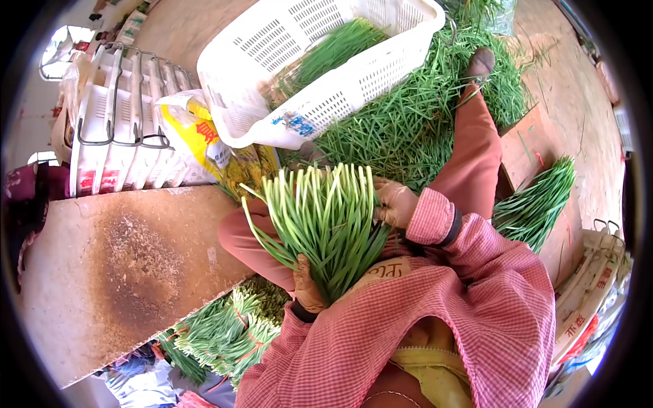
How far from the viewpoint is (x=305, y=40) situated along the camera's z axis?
0.675 metres

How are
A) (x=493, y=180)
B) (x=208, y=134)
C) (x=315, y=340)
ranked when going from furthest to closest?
(x=208, y=134), (x=493, y=180), (x=315, y=340)

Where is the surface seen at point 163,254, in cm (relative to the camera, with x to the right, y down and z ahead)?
(-39.9, 12.3, 40.7)

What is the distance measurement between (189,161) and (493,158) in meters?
0.730

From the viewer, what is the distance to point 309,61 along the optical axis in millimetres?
704

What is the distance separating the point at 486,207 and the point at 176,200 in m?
0.838

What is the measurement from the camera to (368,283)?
0.806 ft

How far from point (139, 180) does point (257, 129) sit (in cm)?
40.0

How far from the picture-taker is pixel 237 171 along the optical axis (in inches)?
27.85

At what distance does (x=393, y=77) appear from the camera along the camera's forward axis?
0.521 m

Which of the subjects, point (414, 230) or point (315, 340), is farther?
point (414, 230)

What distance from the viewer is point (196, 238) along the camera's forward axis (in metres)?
0.540

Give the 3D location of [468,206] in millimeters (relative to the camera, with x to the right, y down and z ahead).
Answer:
(296, 1, 343)

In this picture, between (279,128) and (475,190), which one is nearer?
(475,190)

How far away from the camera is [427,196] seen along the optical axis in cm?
28.0

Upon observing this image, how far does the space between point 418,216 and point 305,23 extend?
0.822 m

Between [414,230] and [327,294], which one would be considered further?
[327,294]

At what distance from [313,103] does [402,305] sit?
18.85 inches

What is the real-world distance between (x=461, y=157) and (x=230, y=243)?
529 millimetres

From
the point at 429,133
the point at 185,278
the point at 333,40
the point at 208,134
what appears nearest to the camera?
the point at 185,278

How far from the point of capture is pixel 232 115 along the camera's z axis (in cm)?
55.1

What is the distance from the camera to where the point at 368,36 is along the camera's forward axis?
1.966ft

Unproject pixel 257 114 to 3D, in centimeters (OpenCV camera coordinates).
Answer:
(-23.4, -34.2, 70.1)
